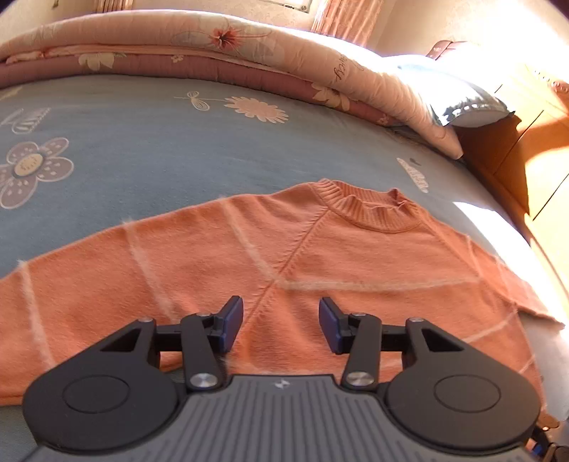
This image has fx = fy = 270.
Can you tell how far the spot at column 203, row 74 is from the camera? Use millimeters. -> 605 millimeters
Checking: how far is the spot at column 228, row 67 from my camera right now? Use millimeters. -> 605 millimeters
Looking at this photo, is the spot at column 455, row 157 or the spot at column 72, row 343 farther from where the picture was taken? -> the spot at column 455, row 157
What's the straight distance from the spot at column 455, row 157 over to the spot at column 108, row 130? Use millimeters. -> 1059 millimeters
